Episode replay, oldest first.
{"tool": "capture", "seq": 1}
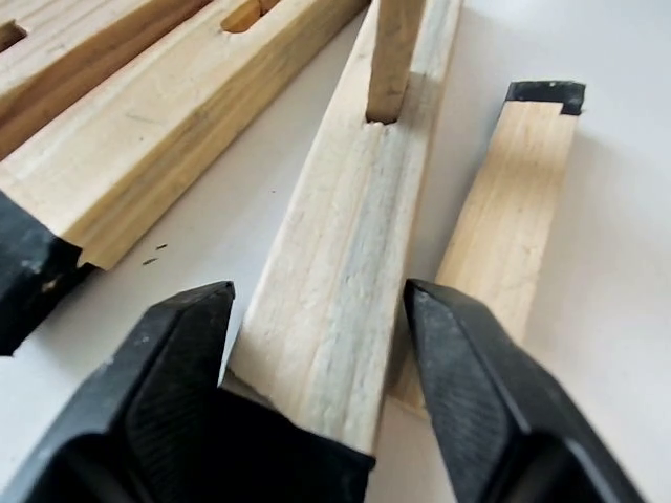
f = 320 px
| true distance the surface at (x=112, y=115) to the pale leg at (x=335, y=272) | 3.8 inches. |
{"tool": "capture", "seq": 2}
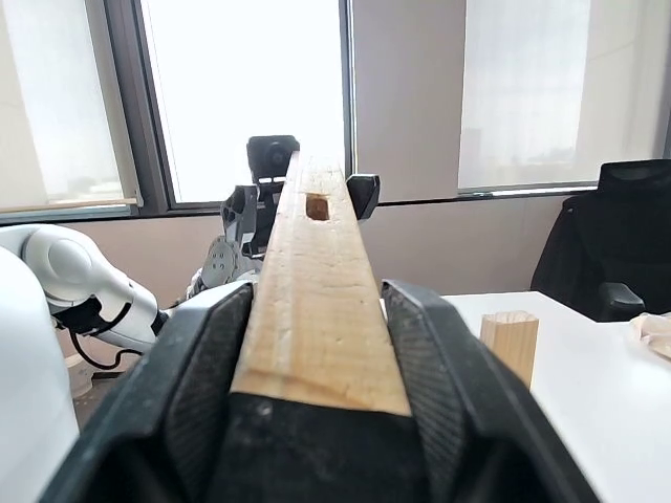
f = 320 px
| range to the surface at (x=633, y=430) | 15.9 inches. |
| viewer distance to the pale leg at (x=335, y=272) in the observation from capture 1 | 3.6 inches. |
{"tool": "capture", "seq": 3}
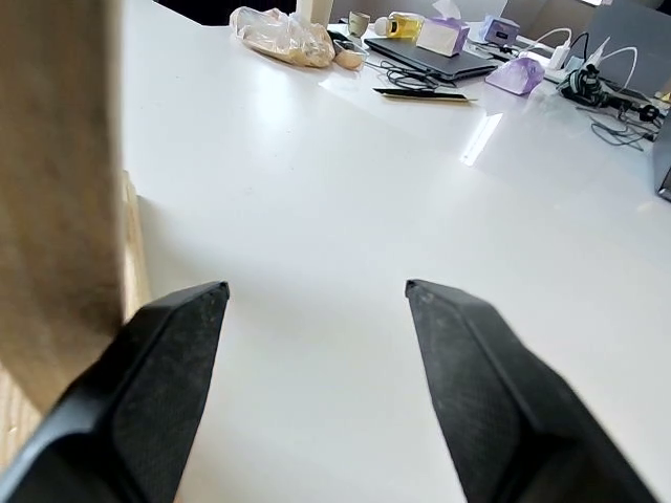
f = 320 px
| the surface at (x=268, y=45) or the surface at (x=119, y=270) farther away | The surface at (x=268, y=45). |
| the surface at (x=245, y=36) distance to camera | 21.8 inches. |
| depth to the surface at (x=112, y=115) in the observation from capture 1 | 4.3 inches. |
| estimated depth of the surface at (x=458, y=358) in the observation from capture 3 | 2.7 inches. |
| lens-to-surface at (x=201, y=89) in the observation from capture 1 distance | 4.7 inches. |
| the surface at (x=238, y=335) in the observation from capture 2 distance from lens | 3.2 inches. |
